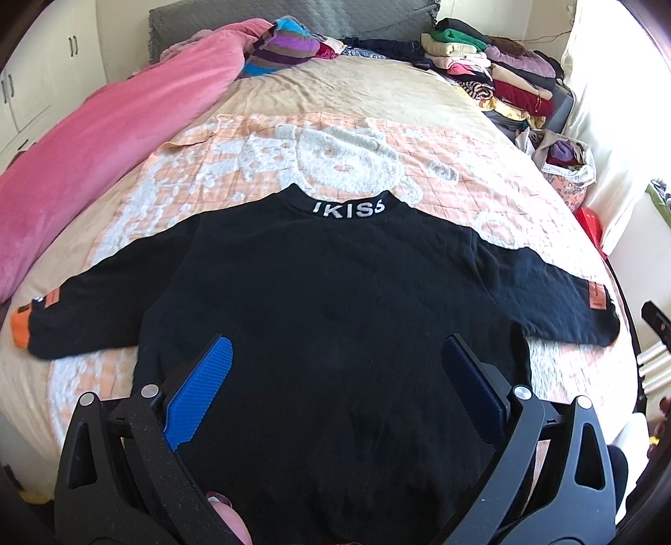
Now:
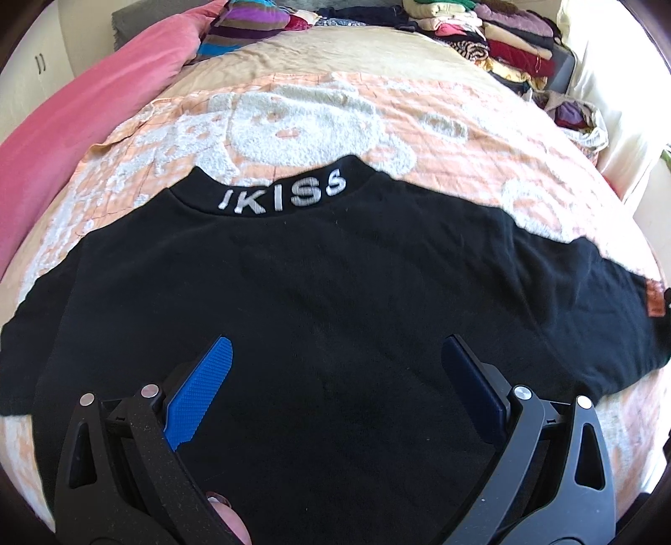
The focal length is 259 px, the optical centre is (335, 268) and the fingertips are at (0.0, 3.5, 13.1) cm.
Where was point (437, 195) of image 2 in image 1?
[434, 217]
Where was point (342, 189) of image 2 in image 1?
[383, 210]
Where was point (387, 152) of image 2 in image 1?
[405, 189]
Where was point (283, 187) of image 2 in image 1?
[352, 205]
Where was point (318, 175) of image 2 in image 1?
[371, 201]
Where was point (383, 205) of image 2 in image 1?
[404, 220]
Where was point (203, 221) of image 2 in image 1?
[303, 217]
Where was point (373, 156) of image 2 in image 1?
[397, 191]
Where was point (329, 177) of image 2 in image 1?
[377, 203]
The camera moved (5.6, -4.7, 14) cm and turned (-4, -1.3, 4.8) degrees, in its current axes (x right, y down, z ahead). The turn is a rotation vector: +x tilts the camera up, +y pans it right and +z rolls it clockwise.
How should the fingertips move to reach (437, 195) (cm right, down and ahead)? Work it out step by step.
Same point in image 1: (434, 217)
Lens distortion: small
Without the rotation = (434, 217) rotated by (4, 1.3, -4.8) degrees = (437, 189)
Shift in y = 189 - 195 = -6 px, too small to triangulate
Estimated depth ≈ 18.0 cm
Right of the camera ≈ 7.8 cm
Down from the camera ≈ -5.5 cm
From the fingertips = (right, down, depth) - fingertips = (7.8, -5.5, 18.0) - (0.0, 3.5, 13.1) = (7.8, -9.0, 4.9) cm
Would closing now pinch that exact spot? no
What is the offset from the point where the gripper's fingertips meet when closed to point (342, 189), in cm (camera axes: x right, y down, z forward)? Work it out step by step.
Same point in image 1: (383, 210)
Lens distortion: small
Without the rotation = (383, 210) rotated by (4, 1.3, -4.8) degrees = (384, 186)
Shift in x = 384 - 342 = 42 px
Pixels from centre = 384 - 335 = 49 px
Depth = (focal length * move right - pixels from centre * move ahead) / shift = (259 * 5.6 - 49 * 14) / 42 = (1450.4 - 686) / 42 = 764.4 / 42 = 18.2 cm
Right of the camera = (x - centre x) * depth / focal length = (342 - 335) * 18.2 / 259 = 0.5 cm
Down from the camera = (y - centre y) * depth / focal length = (189 - 268) * 18.2 / 259 = -5.6 cm
From the fingertips = (right, down, depth) - fingertips = (0.5, -5.6, 18.2) - (0.0, 3.5, 13.1) = (0.5, -9.1, 5.1) cm
Would closing now pinch that exact spot? no
